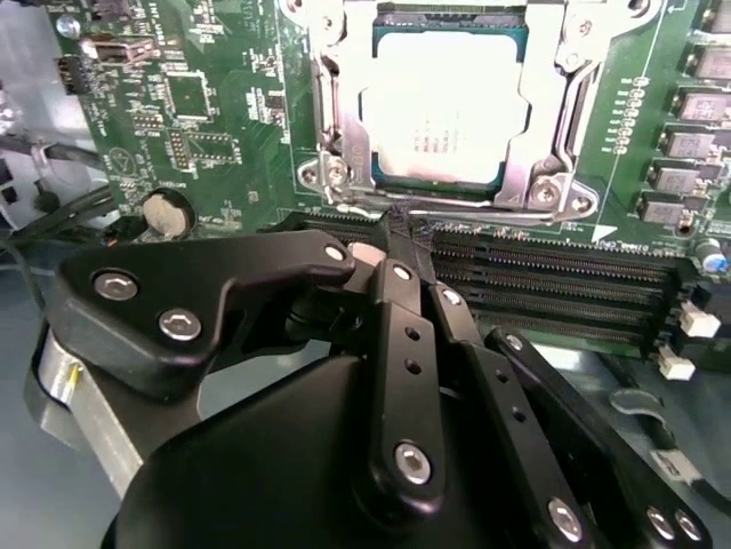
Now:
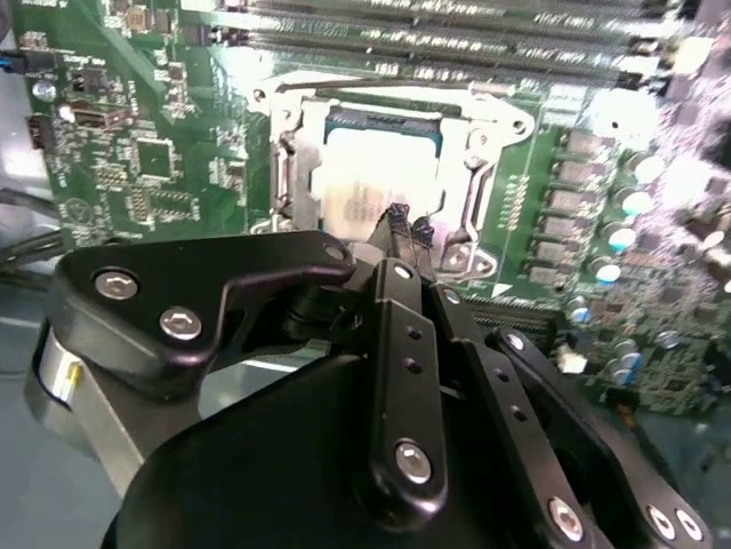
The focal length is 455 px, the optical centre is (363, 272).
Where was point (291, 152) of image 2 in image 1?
[335, 72]
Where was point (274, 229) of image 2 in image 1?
[322, 170]
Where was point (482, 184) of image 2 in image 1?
[581, 94]
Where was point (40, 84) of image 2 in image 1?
[63, 18]
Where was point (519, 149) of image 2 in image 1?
[636, 38]
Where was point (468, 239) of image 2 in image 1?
[561, 169]
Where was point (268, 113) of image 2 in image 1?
[306, 24]
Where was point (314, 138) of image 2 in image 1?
[361, 51]
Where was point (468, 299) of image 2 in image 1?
[561, 244]
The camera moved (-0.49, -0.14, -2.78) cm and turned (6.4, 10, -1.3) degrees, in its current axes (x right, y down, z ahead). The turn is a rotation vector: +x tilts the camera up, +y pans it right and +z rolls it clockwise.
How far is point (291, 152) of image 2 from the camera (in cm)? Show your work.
Same point in image 1: (335, 72)
Lens distortion: small
Without the rotation = (335, 72) rotated by (-6.4, -10, 1.3) degrees = (260, 125)
Parallax in x = 260 - 291 = -31 px
Pixels from centre = 260 - 363 = -103 px
Depth = (focal length * move right - pixels from centre * move ahead) / parallax = (455 * (-0.49) - (-103) * (-2.78)) / (-31) = (-222.95 - 286.34) / (-31) = -509.29 / (-31) = 16.4 cm
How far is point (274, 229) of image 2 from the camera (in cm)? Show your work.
Same point in image 1: (322, 170)
Lens distortion: small
Without the rotation = (322, 170) rotated by (-6.4, -10, 1.3) degrees = (243, 218)
Parallax in x = 243 - 274 = -31 px
Pixels from centre = 243 - 363 = -120 px
Depth = (focal length * move right - pixels from centre * move ahead) / parallax = (455 * (-0.49) - (-120) * (-2.78)) / (-31) = (-222.95 - 333.6) / (-31) = -556.55 / (-31) = 18.0 cm
